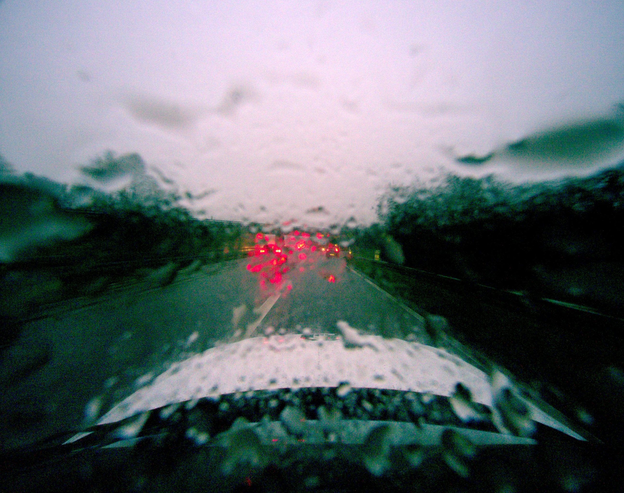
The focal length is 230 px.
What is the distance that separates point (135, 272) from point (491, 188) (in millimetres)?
19355

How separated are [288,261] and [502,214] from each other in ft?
43.9

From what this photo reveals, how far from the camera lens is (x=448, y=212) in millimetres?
21621

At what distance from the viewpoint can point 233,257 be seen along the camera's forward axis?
2578cm

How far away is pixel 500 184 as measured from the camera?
1193 cm

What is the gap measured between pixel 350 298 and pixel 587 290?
893cm

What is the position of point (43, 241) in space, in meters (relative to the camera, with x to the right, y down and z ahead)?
(-39.77, -0.47, 34.05)

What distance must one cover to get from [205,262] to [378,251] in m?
14.6

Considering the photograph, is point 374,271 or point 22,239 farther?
point 22,239

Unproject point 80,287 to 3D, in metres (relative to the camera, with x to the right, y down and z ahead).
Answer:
(-8.83, 1.58, 8.74)

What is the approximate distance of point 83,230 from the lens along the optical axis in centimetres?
3937

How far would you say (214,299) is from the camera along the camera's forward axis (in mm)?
6855

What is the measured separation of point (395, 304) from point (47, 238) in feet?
169

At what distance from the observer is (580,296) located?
850 cm

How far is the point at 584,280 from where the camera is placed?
882 cm

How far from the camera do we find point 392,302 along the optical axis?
253 inches

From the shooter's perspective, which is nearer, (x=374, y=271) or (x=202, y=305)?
(x=202, y=305)

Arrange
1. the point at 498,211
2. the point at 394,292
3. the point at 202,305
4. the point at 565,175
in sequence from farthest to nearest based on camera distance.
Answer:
the point at 565,175 > the point at 498,211 > the point at 394,292 > the point at 202,305

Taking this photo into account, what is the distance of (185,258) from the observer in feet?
57.1

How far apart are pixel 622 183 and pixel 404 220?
3624cm

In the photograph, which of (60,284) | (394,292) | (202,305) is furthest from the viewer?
(60,284)

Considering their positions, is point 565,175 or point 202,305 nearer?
point 202,305

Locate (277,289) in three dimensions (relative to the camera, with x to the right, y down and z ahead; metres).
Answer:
(-1.38, 1.53, 8.20)
